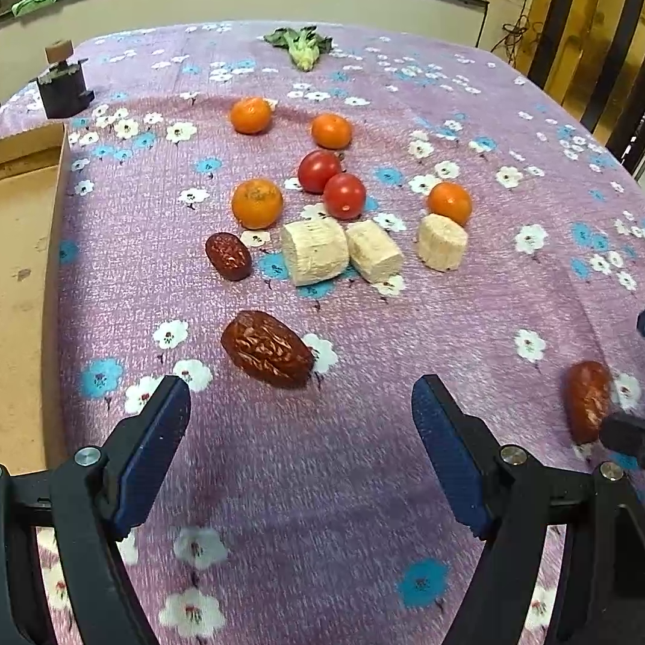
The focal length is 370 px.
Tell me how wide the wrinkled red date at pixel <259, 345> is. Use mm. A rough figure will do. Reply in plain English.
To grasp the wrinkled red date at pixel <259, 345>, the gripper must open about 28 millimetres.
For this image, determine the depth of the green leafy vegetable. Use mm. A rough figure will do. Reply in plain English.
Along the camera's viewing axis, the green leafy vegetable is 450 millimetres out.
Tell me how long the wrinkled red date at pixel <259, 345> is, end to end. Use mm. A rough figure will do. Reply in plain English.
The actual length of the wrinkled red date at pixel <259, 345> is close to 43 millimetres.
